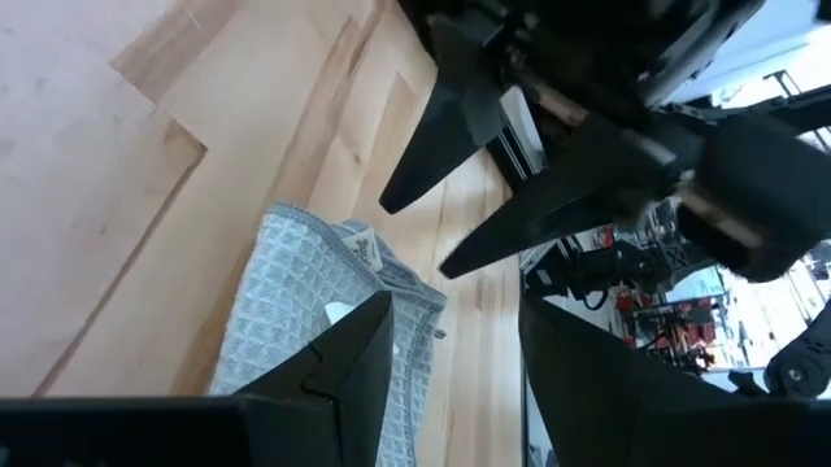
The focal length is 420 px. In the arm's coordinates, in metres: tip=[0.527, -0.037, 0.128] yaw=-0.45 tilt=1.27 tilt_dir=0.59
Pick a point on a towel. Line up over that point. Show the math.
Towel: at (292, 311)
Spot straight below the gripper: (250, 364)
Error right in the image ≈ 0.007 m
Error up in the image ≈ 0.020 m
Image right, in the arm's axes = (cos(yaw), sin(yaw)) = (cos(-0.45), sin(-0.45)) = (0.900, -0.435)
Image up, in the arm's axes = (-sin(yaw), cos(yaw)) = (0.435, 0.900)
Move = error right × image right + error up × image up = 0.007 × (0.900, -0.435) + 0.020 × (0.435, 0.900) = (0.015, 0.015) m
Target = tip + move = (0.527, -0.037) + (0.015, 0.015) = (0.542, -0.022) m
Distance to move = √(0.015² + 0.015²) = 0.021 m
Lined up to begin with (within 0.02 m)? 0.021 ≥ 0.02, so no
